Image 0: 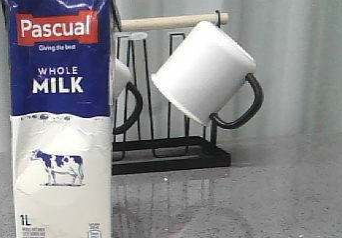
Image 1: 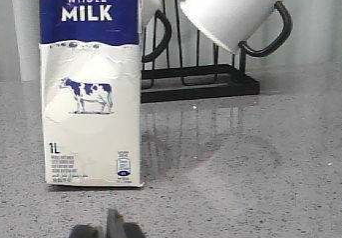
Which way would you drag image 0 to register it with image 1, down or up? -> Up.
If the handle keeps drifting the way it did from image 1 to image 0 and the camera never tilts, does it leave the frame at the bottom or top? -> Bottom.
